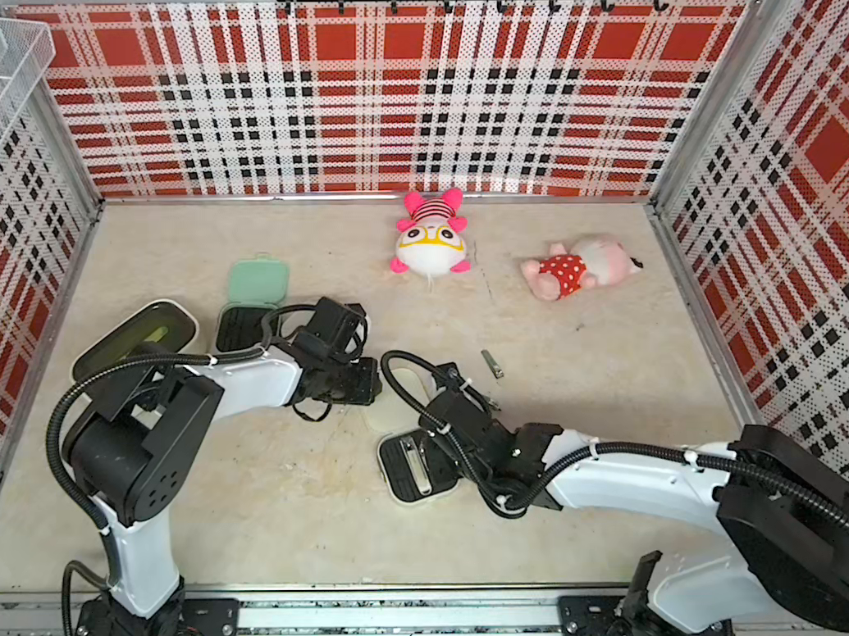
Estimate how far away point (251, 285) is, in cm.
110.0
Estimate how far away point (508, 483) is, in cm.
62.6
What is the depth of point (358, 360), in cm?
87.1
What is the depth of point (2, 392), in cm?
96.8
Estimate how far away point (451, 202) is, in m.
1.14
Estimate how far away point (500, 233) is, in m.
1.19
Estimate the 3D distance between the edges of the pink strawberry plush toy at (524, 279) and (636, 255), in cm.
20.3
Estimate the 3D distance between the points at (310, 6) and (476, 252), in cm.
53.2
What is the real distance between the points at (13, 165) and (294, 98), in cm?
49.4
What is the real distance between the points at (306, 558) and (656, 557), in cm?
43.4
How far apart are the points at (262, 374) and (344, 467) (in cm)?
32.9
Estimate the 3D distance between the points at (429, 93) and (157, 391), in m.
0.76
